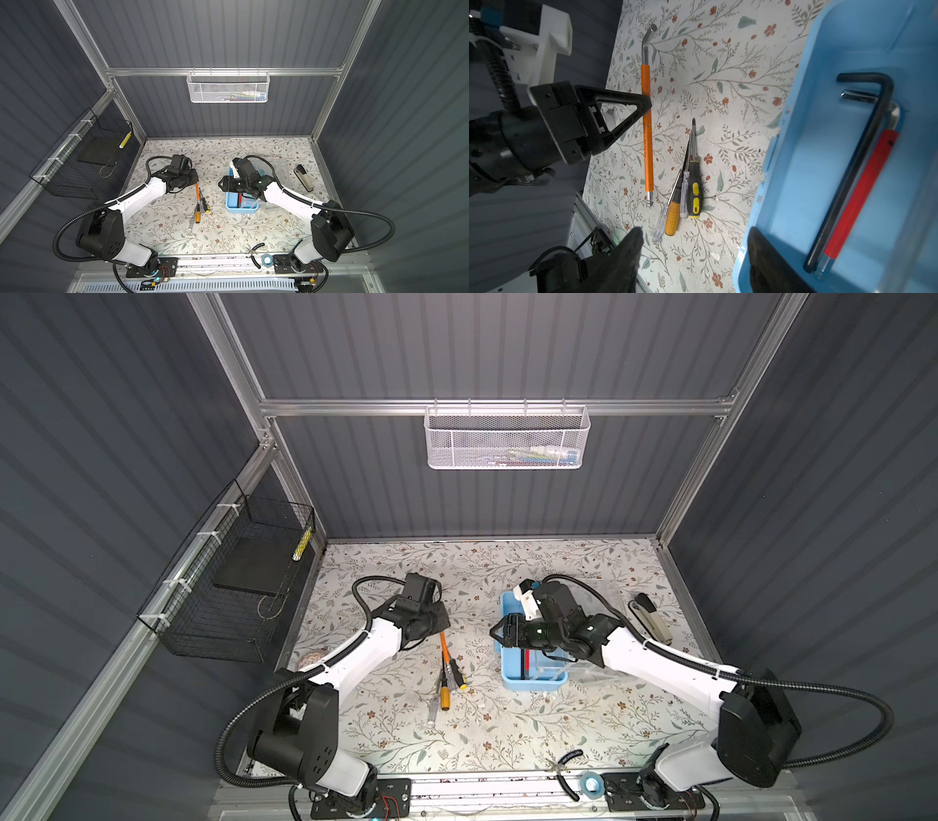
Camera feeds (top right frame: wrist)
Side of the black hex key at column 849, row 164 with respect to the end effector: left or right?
right
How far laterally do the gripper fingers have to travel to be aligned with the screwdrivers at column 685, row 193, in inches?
0.6 in to the left, approximately.
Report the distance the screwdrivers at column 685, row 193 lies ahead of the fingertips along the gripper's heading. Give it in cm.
Roughly 14.8 cm.
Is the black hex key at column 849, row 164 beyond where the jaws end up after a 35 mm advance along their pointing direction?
yes
